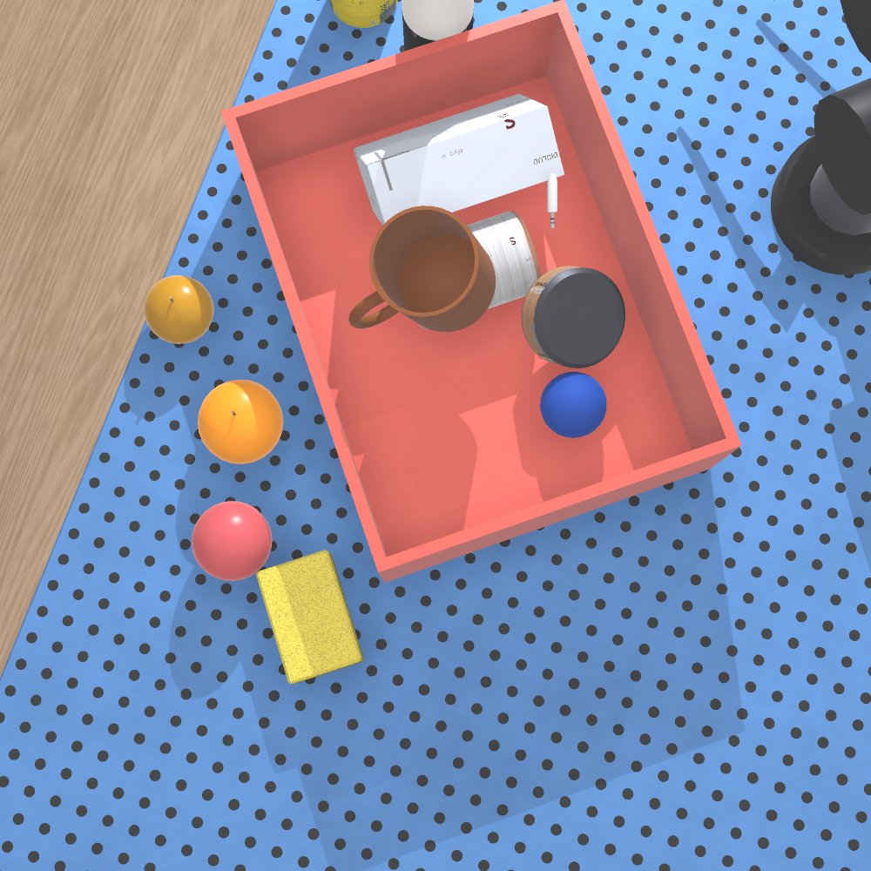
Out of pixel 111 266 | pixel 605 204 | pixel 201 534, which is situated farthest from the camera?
pixel 111 266

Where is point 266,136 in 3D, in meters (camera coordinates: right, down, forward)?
(-0.146, -0.258, 1.108)

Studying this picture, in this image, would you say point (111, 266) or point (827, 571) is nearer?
point (827, 571)

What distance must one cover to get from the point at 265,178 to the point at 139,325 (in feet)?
2.995

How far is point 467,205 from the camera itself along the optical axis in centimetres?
107.8

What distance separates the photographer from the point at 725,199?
45.97 inches

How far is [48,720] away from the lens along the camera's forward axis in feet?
3.569

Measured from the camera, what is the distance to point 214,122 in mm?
2086

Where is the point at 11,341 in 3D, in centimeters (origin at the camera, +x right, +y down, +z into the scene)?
(-66.5, -14.7, 202.2)

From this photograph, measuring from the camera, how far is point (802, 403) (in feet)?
3.720

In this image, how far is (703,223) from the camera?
1164mm

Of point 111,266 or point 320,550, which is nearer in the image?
point 320,550

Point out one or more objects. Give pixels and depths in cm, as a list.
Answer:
- ball (232, 541): 104.8 cm
- can (573, 316): 107.7 cm

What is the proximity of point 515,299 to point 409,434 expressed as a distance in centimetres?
14.9

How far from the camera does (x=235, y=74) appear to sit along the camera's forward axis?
2.101 m

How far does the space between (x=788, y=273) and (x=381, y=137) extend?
38.8 centimetres

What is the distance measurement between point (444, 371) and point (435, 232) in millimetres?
137

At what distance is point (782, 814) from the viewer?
42.20 inches
